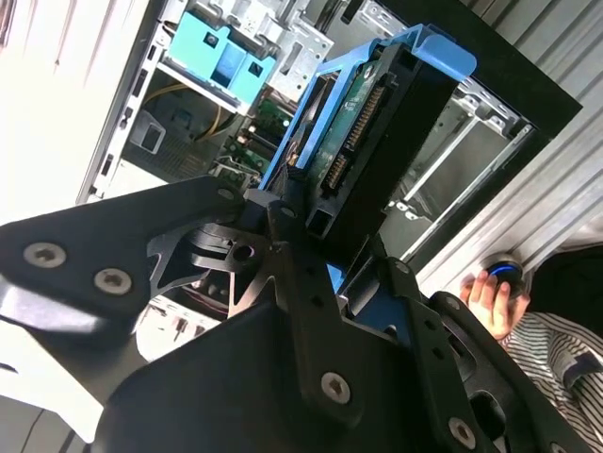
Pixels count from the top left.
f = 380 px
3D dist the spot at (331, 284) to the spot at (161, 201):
4.7 cm
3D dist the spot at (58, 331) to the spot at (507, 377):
10.2 cm
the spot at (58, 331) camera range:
6.5 cm
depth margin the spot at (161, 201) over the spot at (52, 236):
2.3 cm
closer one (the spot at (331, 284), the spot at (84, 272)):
the spot at (84, 272)
